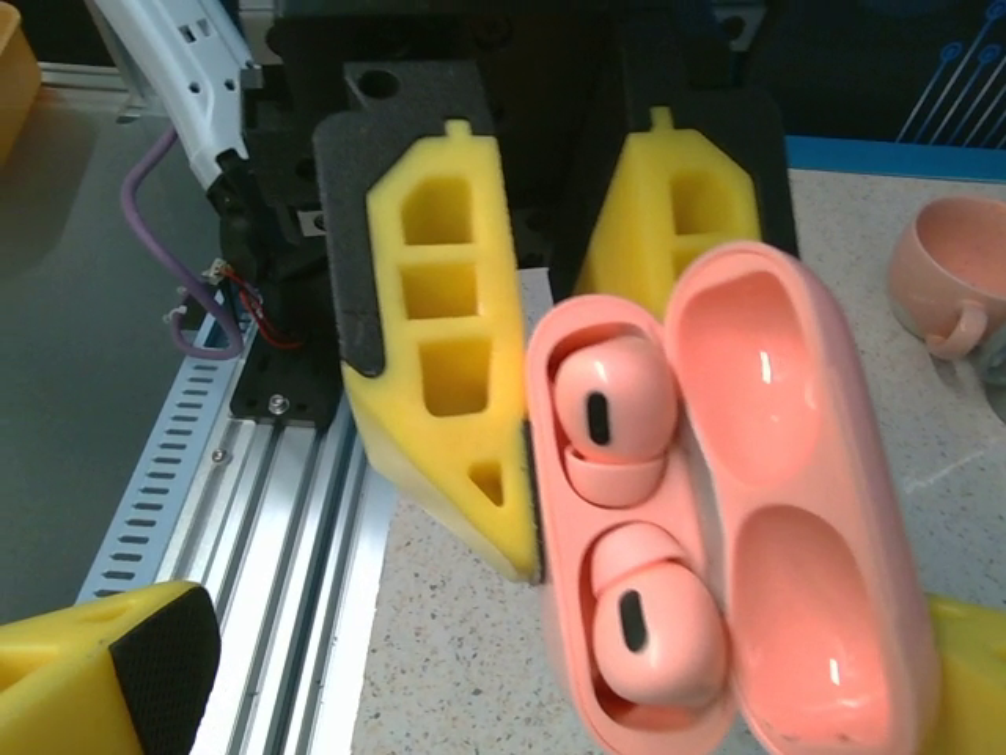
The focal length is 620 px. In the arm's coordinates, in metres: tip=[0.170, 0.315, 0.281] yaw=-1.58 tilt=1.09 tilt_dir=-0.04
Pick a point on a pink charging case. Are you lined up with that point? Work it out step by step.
Pink charging case: pixel (627, 716)
Where the gripper would land, going straight down: (514, 612)
Offset right in the picture: about 0.012 m
Offset up in the picture: about -0.016 m
Picture right, in the arm's axes = (cos(yaw), sin(yaw)) = (cos(-1.58), sin(-1.58)) = (-0.009, -1.000)
Picture up, in the arm's axes = (-sin(yaw), cos(yaw)) = (1.000, -0.009)
Move = offset right * picture right + offset up * picture up = 0.012 * (-0.009, -1.000) + (-0.016) * (1.000, -0.009) = (-0.016, -0.012) m
Target = tip + move = (0.170, 0.315) + (-0.016, -0.012) = (0.154, 0.303) m
Length of the move = sqrt((-0.016)^2 + (-0.012)^2) = 0.02000 m
Lined up (within 0.02 m)? 0.02000 >= 0.02, so no
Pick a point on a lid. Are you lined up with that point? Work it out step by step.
Lid: pixel (786, 472)
Where the gripper would land, going straight down: (514, 612)
Offset right in the picture: about 0.027 m
Offset up in the picture: about 0.004 m
Picture right, in the arm's axes = (cos(yaw), sin(yaw)) = (cos(-1.58), sin(-1.58)) = (-0.009, -1.000)
Picture up, in the arm's axes = (-sin(yaw), cos(yaw)) = (1.000, -0.009)
Move = offset right * picture right + offset up * picture up = 0.027 * (-0.009, -1.000) + 0.004 * (1.000, -0.009) = (0.004, -0.027) m
Target = tip + move = (0.170, 0.315) + (0.004, -0.027) = (0.174, 0.288) m
Length of the move = sqrt(0.004^2 + (-0.027)^2) = 0.027 m
Lined up (within 0.02 m)? 0.027 >= 0.02, so no
